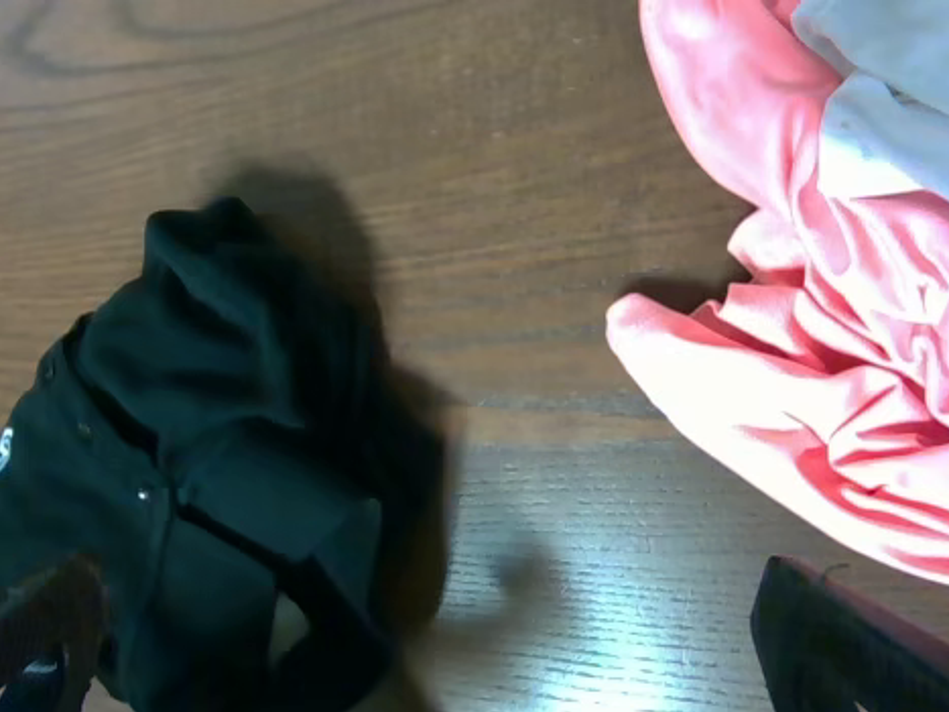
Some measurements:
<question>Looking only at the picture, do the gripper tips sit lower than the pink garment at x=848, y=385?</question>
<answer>yes</answer>
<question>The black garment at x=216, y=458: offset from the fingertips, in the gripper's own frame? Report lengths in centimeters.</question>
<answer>left 8.7 / down 7.5 / forward 15.4</answer>
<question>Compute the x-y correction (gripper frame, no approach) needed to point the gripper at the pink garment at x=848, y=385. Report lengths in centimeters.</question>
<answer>right 13.1 / down 2.0</answer>
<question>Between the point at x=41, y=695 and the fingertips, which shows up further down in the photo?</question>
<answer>the point at x=41, y=695</answer>
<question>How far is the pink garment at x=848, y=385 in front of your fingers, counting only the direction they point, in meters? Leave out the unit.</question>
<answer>0.113</answer>
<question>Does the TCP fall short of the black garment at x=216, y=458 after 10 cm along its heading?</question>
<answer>yes</answer>
